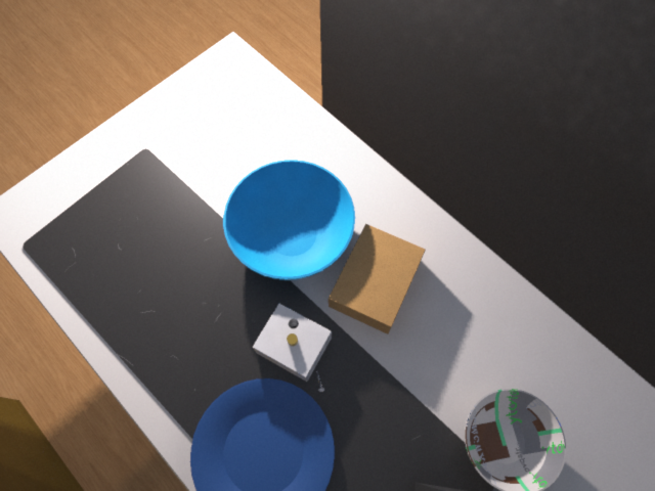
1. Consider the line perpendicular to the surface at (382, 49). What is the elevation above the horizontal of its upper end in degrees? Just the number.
0
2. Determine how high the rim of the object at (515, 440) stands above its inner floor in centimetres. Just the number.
4
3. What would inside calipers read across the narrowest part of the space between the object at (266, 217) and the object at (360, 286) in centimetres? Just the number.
1
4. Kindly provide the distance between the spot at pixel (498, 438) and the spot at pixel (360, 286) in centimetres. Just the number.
25
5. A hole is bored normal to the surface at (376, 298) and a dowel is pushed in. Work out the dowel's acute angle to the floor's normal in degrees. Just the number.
0
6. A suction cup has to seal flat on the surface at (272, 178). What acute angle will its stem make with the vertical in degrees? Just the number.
61
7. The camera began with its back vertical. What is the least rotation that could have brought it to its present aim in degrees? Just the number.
68
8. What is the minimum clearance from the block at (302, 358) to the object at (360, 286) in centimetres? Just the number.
4
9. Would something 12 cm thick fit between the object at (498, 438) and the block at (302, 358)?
Yes
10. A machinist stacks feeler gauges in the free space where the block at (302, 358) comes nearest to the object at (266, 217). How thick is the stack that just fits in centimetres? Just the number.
3
